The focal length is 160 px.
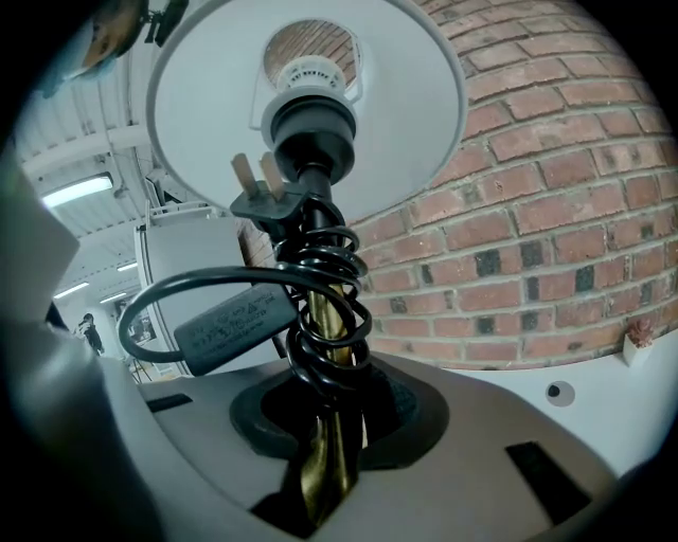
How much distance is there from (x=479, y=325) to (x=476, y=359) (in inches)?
3.32

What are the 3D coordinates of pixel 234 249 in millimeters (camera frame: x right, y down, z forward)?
(-613, -121, 816)

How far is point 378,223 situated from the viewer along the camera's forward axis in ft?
1.099

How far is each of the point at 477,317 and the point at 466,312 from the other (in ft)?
0.073

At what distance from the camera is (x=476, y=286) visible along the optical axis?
0.769 feet

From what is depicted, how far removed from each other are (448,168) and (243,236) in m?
1.128

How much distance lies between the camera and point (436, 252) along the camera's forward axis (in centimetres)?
27.0

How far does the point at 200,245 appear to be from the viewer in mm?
697

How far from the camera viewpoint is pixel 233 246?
81.5 centimetres

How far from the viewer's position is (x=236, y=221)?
1.006 meters

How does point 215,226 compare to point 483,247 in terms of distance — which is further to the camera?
point 215,226

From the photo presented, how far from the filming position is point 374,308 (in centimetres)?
40.0

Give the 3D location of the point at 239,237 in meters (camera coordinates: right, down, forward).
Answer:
(-0.726, -0.235, 1.023)

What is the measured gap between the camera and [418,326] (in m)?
0.328

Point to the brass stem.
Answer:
[324,423]

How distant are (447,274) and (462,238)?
71 millimetres

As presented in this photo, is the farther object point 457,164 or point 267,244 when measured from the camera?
point 267,244

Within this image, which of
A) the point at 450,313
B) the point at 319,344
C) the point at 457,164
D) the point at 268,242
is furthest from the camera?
the point at 268,242
